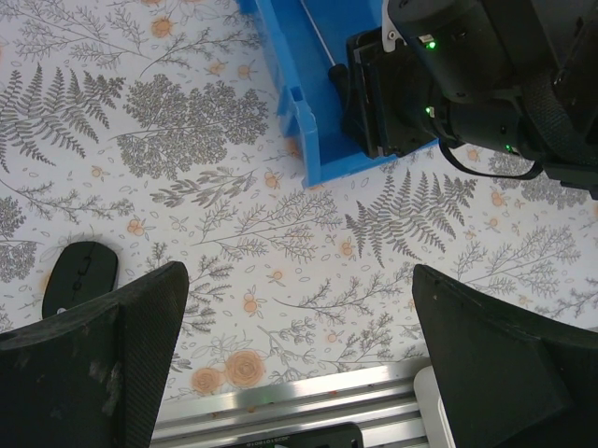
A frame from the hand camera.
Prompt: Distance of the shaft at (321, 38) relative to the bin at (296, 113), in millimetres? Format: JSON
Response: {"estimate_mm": 158}

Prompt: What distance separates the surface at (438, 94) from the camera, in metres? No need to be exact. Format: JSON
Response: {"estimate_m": 0.23}

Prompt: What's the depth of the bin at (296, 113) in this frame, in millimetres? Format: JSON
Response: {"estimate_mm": 279}

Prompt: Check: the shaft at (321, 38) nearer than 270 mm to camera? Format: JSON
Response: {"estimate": false}

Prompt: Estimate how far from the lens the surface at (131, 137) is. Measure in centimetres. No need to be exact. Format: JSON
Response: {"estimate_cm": 37}

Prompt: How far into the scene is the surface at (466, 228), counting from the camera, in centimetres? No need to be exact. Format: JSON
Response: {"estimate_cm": 41}

